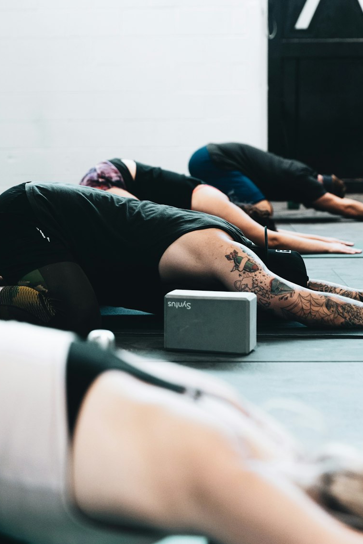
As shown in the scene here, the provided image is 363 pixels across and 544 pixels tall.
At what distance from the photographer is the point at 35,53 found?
689 cm

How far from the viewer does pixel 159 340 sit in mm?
2553

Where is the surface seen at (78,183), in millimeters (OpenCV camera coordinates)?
(-960, -825, 6948)

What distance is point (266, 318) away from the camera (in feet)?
9.23

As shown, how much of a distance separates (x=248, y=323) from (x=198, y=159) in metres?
2.51

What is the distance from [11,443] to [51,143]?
6391 millimetres

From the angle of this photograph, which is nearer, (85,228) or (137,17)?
(85,228)

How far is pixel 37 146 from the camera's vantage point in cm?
703

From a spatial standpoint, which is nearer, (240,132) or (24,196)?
(24,196)

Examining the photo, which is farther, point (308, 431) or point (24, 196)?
point (24, 196)

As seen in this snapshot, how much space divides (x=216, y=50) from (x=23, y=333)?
6.29 m

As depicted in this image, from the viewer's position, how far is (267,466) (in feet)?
2.85

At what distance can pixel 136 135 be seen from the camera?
6983mm

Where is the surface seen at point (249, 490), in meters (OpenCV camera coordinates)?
(0.07, 0.24, 0.81)

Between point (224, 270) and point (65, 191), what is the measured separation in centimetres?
59

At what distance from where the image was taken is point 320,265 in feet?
12.8

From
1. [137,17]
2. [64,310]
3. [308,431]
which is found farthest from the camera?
[137,17]

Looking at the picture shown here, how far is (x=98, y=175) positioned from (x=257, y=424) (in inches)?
97.8

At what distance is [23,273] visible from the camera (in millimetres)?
2494

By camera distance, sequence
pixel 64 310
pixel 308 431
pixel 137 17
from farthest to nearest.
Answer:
pixel 137 17, pixel 64 310, pixel 308 431

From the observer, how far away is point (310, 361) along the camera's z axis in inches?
90.4

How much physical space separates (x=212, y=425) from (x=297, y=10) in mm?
6625

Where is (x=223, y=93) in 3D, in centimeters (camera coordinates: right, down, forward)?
(39, -164, 692)
